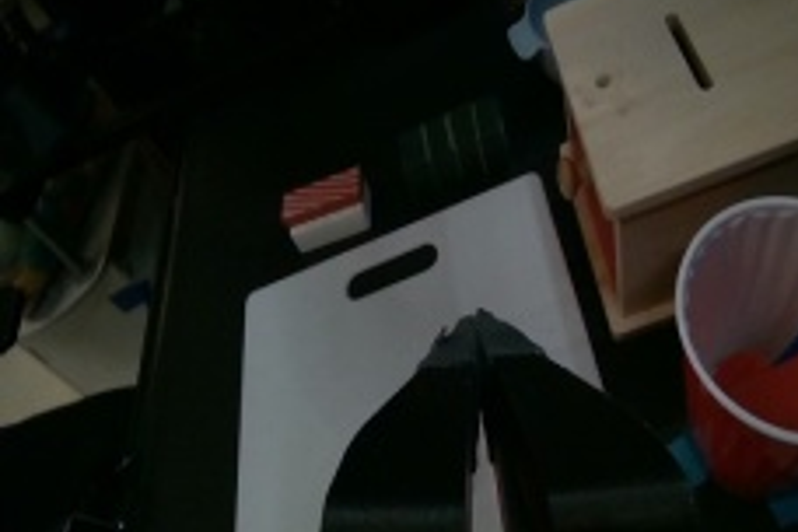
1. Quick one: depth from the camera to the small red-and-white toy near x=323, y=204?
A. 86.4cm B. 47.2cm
B
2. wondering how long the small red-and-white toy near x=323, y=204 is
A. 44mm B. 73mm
B
